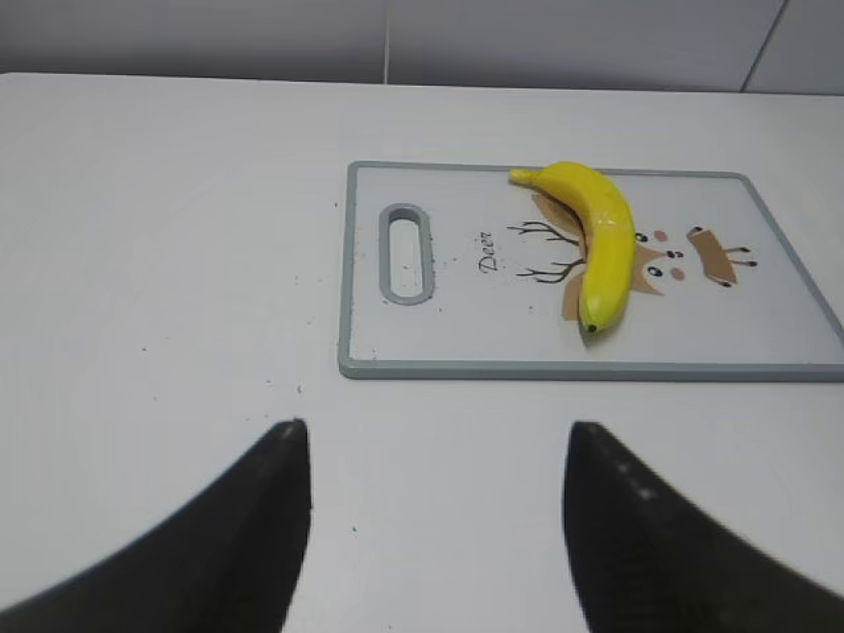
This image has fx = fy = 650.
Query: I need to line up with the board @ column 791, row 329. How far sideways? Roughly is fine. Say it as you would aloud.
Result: right: two hundred fifty-nine millimetres
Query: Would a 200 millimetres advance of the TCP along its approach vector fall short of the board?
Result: yes
